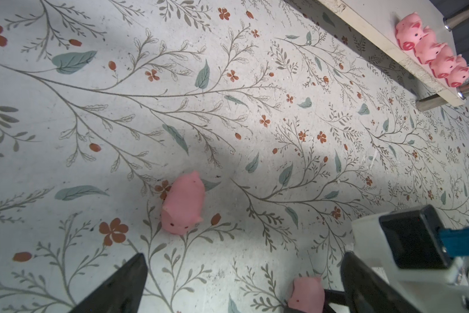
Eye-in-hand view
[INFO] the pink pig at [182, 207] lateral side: Left.
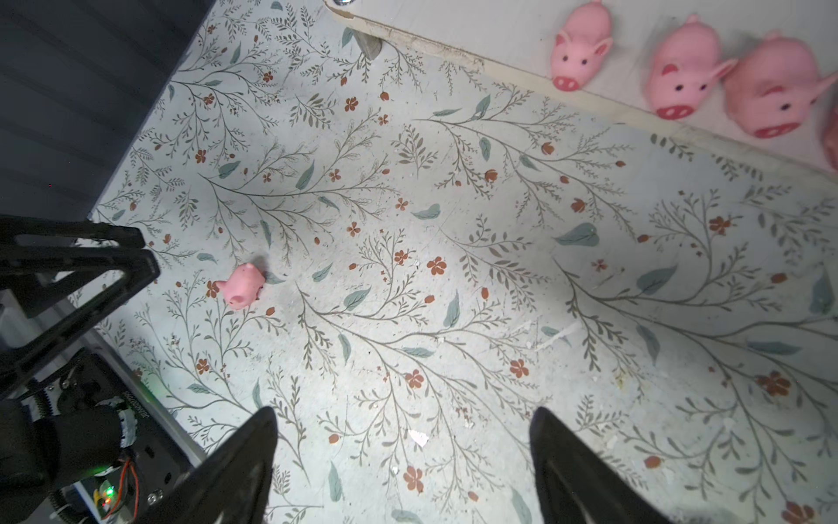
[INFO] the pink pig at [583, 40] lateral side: Right.
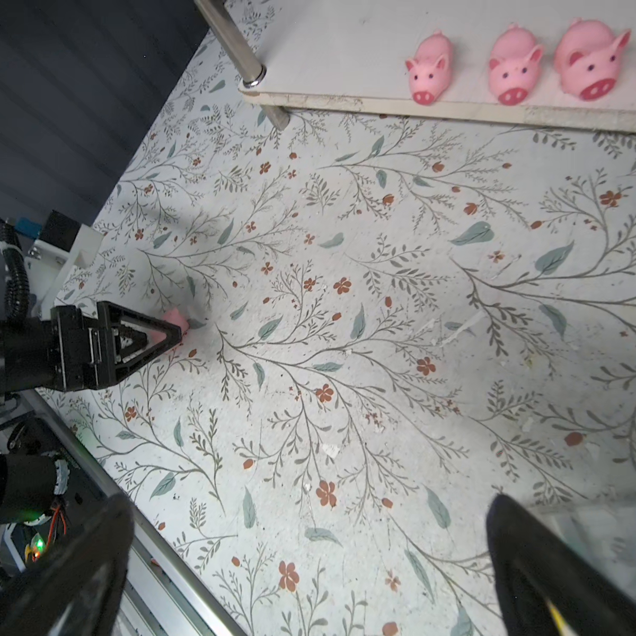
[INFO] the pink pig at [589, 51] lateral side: Right.
